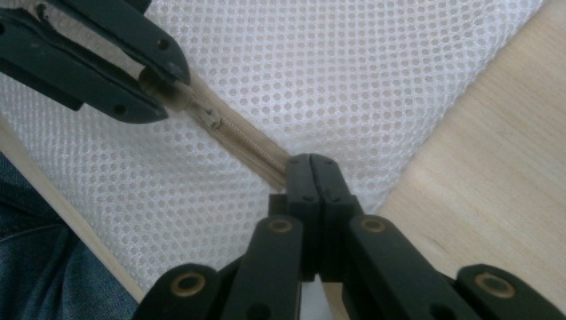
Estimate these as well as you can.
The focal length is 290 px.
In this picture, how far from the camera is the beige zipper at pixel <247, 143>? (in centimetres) 10.8 centimetres
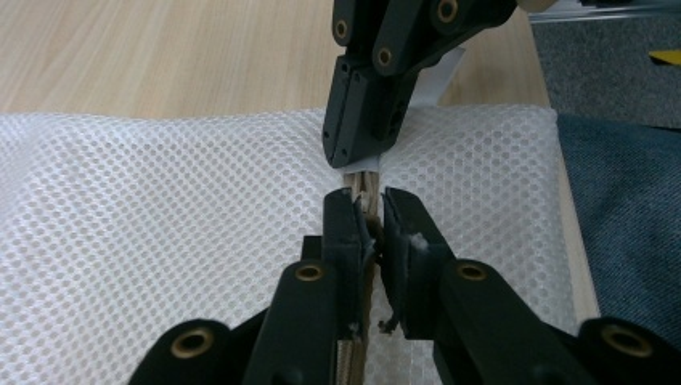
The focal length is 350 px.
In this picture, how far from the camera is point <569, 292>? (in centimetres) 10.6 centimetres
